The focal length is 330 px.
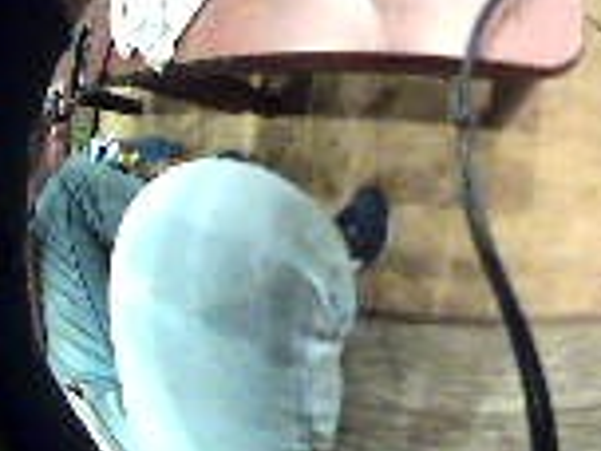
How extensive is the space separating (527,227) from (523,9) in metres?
0.54

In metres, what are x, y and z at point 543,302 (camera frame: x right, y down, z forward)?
(0.500, 0.202, 0.566)

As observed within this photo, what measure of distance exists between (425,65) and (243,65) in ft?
0.68

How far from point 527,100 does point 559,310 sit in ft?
1.62

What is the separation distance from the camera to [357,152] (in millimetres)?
736

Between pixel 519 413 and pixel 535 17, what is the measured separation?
0.50 m

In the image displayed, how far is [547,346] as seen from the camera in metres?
0.47

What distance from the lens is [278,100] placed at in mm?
822

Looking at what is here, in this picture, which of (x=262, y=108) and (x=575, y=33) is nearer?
(x=575, y=33)

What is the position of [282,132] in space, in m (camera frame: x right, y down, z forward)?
(-0.055, -0.229, 0.842)

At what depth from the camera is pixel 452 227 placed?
2.102 feet

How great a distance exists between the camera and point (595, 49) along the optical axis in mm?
414

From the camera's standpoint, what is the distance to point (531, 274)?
57.3cm

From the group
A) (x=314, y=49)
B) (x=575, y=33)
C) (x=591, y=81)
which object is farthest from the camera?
(x=591, y=81)

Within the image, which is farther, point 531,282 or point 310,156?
point 310,156

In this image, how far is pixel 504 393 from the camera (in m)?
0.40

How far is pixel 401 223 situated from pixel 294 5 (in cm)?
53.6

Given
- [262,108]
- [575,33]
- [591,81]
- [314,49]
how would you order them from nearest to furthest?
[575,33], [314,49], [591,81], [262,108]

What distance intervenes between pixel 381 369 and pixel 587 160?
0.60 m

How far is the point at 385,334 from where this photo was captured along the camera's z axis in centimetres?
65.7

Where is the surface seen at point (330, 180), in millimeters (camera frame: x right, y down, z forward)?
(71, -107, 780)

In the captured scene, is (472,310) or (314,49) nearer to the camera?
(314,49)

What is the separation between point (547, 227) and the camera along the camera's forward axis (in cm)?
54.1
